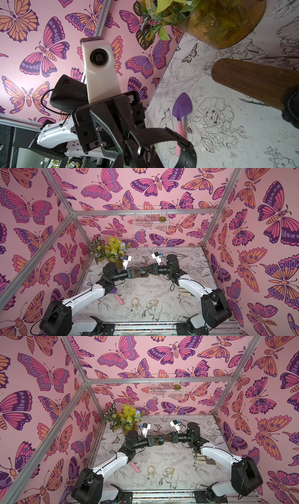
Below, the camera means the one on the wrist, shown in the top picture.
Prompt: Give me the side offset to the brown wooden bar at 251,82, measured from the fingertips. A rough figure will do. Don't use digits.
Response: right by eighteen centimetres

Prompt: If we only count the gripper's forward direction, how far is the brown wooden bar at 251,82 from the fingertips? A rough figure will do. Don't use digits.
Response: eleven centimetres

